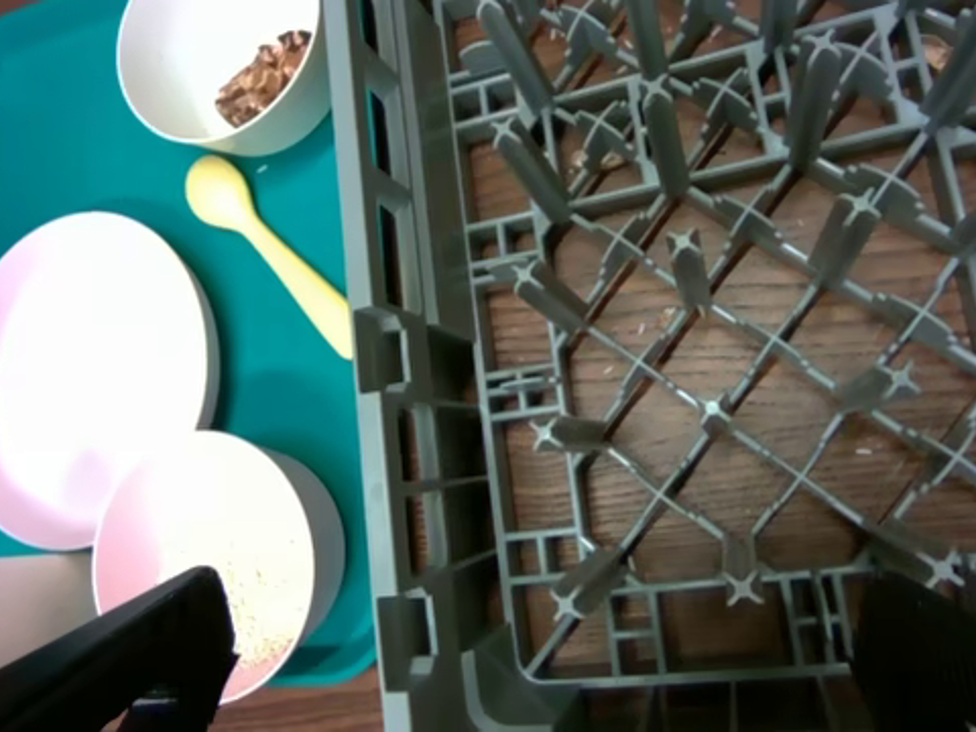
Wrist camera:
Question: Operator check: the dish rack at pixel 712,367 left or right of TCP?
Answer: right

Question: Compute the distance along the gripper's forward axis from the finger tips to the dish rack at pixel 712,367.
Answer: 19.0 cm

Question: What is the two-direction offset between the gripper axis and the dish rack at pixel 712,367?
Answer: right: 7.4 cm; down: 5.0 cm

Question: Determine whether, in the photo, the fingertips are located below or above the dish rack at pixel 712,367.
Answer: below

